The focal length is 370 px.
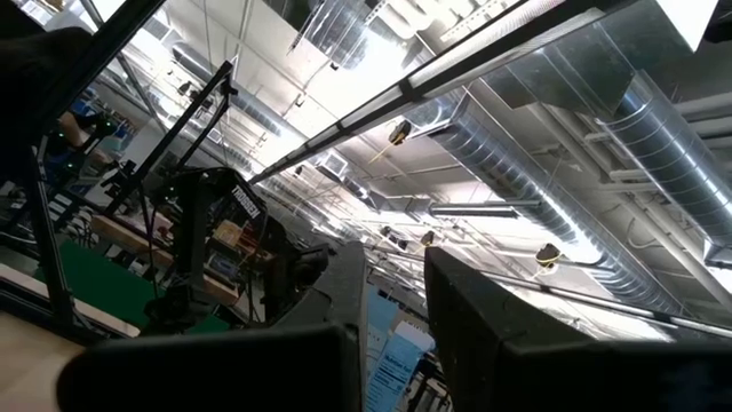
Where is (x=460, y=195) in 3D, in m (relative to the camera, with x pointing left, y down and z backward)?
(-1.297, -0.152, -5.040)

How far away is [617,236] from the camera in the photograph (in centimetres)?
365.6

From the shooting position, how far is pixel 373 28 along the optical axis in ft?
9.546

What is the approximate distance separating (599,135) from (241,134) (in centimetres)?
456.9

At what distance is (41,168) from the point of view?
1.979 feet

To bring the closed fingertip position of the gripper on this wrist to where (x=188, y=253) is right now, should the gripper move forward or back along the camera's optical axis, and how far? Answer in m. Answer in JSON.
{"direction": "forward", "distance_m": 0.600}

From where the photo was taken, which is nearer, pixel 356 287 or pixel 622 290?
pixel 356 287

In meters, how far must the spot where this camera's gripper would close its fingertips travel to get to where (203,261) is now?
0.701

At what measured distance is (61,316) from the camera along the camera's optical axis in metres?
0.604

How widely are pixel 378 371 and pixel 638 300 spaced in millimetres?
4442

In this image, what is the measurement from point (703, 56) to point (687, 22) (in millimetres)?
754

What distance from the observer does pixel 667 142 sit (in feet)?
6.717

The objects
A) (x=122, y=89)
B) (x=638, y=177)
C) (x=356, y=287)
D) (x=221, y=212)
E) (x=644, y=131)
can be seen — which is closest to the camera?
(x=356, y=287)

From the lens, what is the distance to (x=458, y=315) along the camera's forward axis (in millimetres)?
80

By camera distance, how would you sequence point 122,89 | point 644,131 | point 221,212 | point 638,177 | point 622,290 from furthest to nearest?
point 122,89 → point 622,290 → point 638,177 → point 644,131 → point 221,212

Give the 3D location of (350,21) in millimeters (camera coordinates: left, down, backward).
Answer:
(111, -1468, -2939)

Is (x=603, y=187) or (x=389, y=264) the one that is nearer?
(x=603, y=187)

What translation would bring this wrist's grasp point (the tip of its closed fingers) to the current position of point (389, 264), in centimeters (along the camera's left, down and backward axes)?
(-35.9, 85.0, -542.4)

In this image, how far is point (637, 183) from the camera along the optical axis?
9.794 ft

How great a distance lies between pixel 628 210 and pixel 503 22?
239.4 centimetres

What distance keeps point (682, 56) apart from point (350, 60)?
2.419 m

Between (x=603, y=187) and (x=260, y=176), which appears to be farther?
(x=260, y=176)

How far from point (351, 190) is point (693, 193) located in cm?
411.8

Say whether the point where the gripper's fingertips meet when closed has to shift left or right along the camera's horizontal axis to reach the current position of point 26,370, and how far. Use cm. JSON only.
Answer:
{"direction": "left", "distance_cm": 44.9}

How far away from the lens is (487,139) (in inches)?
123.83

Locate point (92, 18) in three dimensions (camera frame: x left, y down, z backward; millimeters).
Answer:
(3029, -2083, -4096)

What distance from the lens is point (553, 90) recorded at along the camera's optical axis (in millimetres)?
2168
